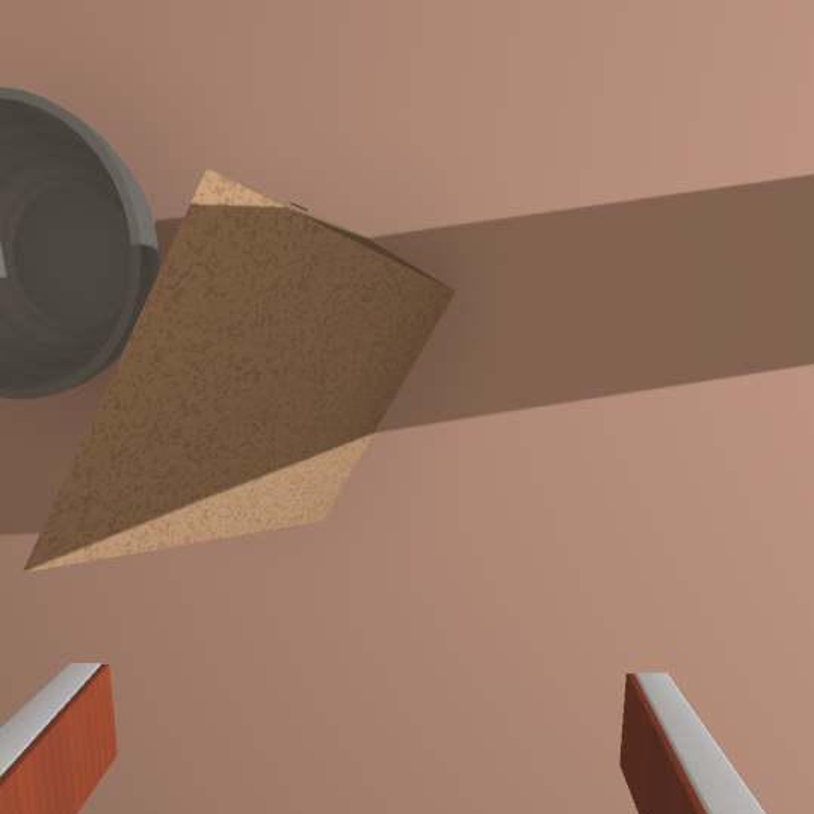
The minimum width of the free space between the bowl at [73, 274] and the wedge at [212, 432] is 4 cm.
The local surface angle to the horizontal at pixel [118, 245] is 0 deg.
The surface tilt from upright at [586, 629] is 90 deg.
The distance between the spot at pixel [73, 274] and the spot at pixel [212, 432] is 11 cm.
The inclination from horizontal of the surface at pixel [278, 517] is 70 deg.
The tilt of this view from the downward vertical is 14 deg.
